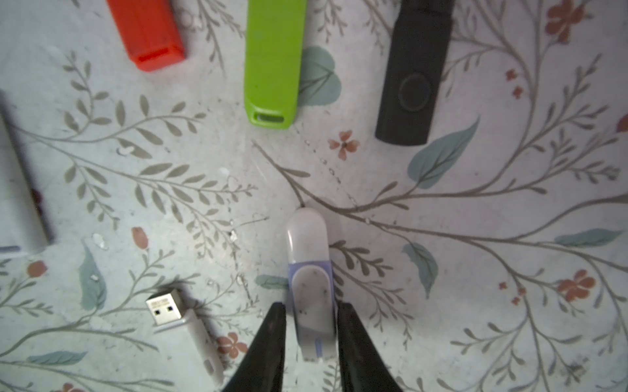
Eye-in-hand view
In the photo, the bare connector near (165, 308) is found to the left of the gripper.
